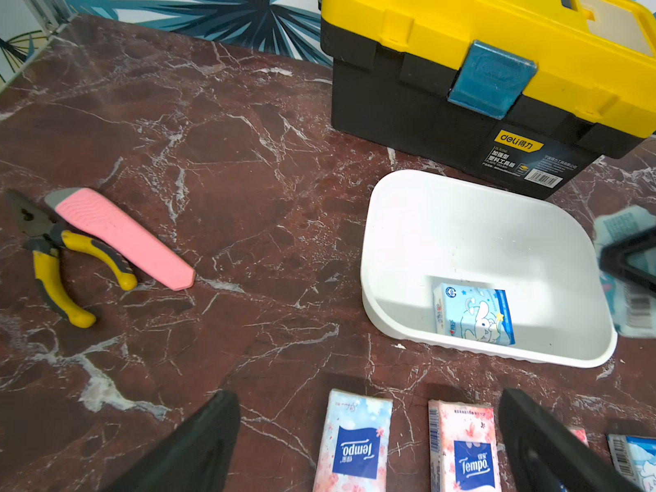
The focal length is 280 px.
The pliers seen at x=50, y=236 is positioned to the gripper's left.
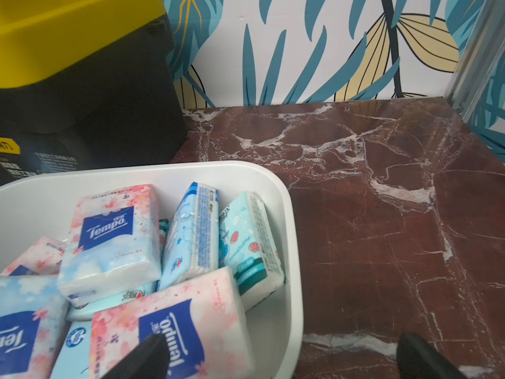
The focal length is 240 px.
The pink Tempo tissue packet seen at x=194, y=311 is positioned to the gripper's left.
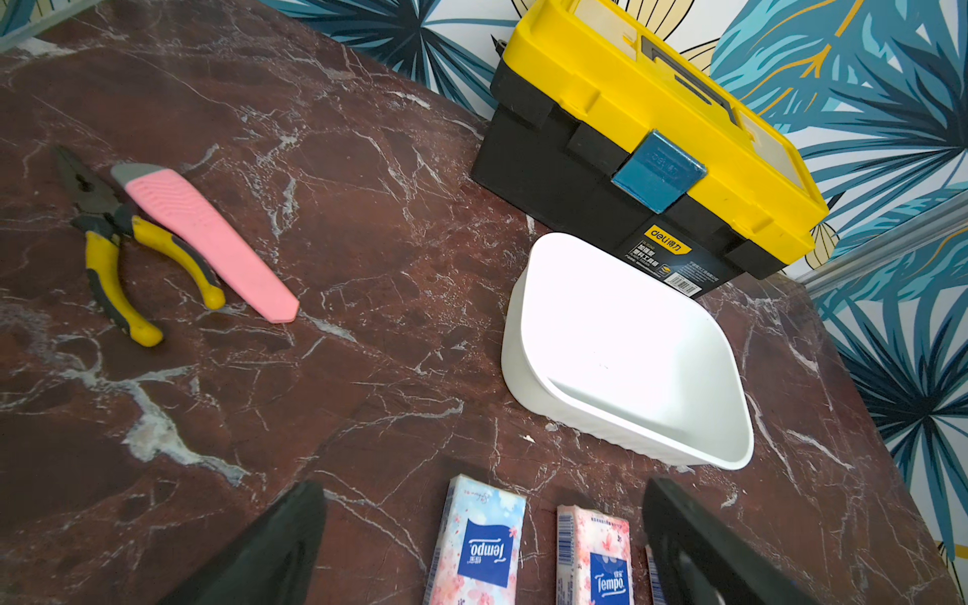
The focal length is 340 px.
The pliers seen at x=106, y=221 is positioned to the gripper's left.
